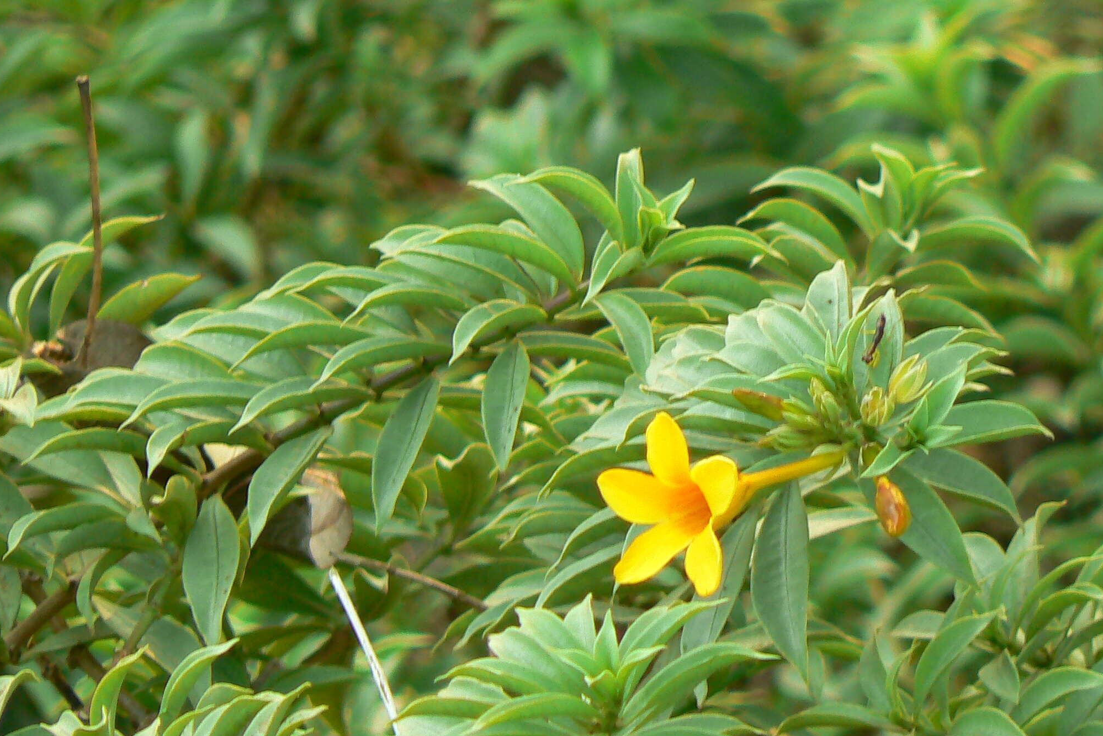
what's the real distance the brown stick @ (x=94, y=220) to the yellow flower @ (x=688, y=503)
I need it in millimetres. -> The distance is about 320 mm.
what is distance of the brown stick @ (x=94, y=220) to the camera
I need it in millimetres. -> It's 825 mm away.
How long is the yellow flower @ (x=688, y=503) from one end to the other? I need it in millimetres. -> That's around 98 mm.
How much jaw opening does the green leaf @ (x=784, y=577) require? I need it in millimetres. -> Just about 23 mm.
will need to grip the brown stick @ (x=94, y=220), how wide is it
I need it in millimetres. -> It measures about 4 mm.
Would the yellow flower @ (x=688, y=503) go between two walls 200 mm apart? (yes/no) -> yes
